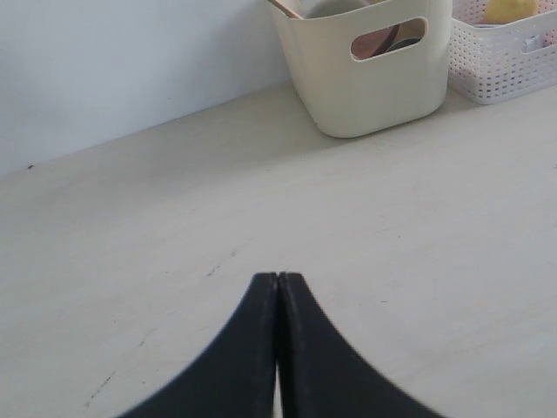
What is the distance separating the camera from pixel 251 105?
0.64 metres

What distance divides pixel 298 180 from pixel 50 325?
26.7cm

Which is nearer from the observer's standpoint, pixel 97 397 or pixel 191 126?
pixel 97 397

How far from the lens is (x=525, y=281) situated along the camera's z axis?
29.7cm

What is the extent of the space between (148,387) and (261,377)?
274 millimetres

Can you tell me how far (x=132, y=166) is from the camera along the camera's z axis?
1.892 feet

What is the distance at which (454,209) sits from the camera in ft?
1.21

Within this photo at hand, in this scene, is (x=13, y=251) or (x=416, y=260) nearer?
(x=416, y=260)

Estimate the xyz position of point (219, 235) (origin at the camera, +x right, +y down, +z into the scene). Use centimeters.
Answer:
(-5.6, 4.5, 41.7)

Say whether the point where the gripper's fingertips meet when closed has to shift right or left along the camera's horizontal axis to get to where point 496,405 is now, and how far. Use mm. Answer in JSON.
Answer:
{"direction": "right", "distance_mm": 121}

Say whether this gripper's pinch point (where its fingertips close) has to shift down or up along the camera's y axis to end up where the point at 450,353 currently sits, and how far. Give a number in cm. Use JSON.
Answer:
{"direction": "down", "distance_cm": 7.1}

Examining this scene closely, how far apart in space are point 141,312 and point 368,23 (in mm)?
332

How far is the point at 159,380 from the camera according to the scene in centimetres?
30.7

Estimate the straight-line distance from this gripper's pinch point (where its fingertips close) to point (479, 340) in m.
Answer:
0.21

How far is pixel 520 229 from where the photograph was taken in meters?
0.33

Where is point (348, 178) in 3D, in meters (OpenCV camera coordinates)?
(0.074, -0.012, 0.439)

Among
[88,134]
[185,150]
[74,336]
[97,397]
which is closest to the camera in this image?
[97,397]

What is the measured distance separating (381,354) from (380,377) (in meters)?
0.23

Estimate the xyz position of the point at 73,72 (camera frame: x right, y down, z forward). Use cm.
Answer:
(-28.1, -16.2, 59.9)

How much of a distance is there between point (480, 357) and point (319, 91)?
0.30 metres

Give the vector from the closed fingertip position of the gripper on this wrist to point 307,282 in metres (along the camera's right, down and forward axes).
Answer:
(0.023, 0.043, 0.224)

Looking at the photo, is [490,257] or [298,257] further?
[298,257]

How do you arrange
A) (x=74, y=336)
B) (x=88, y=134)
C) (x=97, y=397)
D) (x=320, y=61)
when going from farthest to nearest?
1. (x=88, y=134)
2. (x=320, y=61)
3. (x=74, y=336)
4. (x=97, y=397)

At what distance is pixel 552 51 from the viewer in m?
0.46

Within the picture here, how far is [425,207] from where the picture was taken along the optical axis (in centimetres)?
37.8

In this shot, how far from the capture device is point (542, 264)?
1.000ft

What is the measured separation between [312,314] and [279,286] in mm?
15
